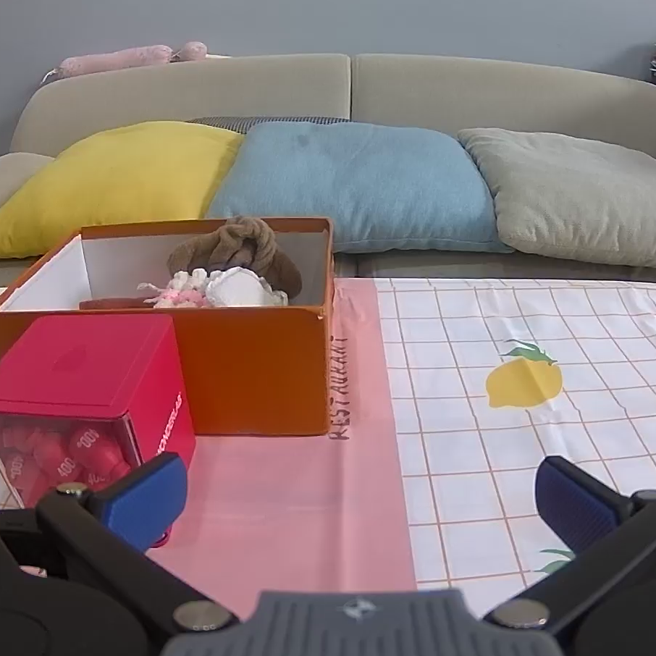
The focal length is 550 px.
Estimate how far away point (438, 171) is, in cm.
76.5
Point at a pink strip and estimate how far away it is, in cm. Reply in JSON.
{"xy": [281, 513], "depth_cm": 35.9}
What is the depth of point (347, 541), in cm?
34.0
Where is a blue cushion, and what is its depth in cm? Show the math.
Pixel: (393, 187)
Endpoints: (221, 186), (488, 188)
Size in pixels = √((488 - 221)² + (188 - 186)²) = 267 px
Real size ≈ 38.5 cm
Distance = focal length · real size / size in pixels = 550 · 38.5 / 267 = 79.3 cm
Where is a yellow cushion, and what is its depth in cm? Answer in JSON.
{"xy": [164, 170], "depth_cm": 76.2}
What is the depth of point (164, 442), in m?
0.34
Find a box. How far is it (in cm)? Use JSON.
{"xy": [253, 363], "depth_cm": 38.7}
